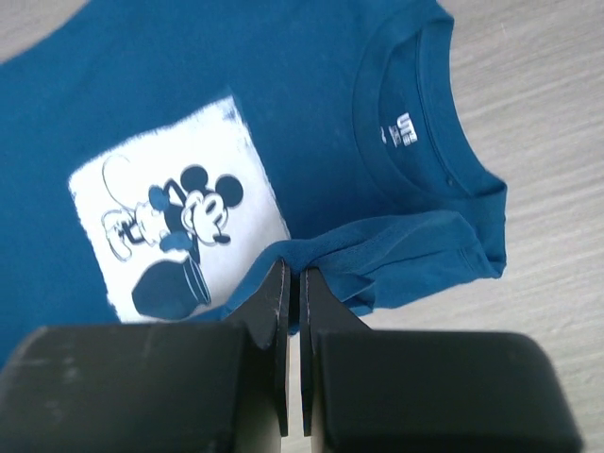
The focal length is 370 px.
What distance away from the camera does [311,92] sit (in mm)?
311

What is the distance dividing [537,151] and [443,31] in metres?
0.123

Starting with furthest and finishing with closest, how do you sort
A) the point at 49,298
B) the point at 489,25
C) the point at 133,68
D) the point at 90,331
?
the point at 49,298 → the point at 133,68 → the point at 489,25 → the point at 90,331

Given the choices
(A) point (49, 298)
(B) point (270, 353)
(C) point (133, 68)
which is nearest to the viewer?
(B) point (270, 353)

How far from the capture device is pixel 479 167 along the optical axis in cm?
30.1

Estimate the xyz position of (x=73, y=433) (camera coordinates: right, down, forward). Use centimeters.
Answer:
(-1.8, 1.7, 2.9)

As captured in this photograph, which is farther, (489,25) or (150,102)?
(150,102)

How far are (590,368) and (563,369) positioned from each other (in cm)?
36.5

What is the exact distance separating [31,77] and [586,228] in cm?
50.7

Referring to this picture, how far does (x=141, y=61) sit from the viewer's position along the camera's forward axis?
0.328 meters

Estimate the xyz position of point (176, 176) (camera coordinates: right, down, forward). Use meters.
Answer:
(-0.115, -0.045, 0.333)

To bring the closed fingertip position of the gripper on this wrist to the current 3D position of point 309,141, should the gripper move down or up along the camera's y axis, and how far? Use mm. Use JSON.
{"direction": "up", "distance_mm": 90}

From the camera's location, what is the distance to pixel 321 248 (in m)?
0.143

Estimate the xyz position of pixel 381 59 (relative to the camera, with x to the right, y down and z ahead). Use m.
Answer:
(0.064, -0.135, 0.299)

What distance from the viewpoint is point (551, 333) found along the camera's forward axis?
30.7 cm

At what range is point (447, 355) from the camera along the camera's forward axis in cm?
3.3

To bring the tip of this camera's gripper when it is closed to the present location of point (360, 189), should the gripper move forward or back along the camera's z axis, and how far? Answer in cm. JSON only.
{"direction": "forward", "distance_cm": 16.2}

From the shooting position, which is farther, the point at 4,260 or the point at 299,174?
the point at 4,260

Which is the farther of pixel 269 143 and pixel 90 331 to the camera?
pixel 269 143

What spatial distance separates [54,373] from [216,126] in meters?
0.314

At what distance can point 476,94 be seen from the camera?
0.975ft

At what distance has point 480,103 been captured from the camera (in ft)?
0.976

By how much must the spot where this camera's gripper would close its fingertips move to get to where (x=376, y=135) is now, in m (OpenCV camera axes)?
(0.063, -0.093, 0.156)

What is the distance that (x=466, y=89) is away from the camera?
298mm

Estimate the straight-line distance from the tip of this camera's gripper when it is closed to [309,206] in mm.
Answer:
175

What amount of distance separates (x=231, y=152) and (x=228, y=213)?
54mm

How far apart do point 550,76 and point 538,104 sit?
0.074ft
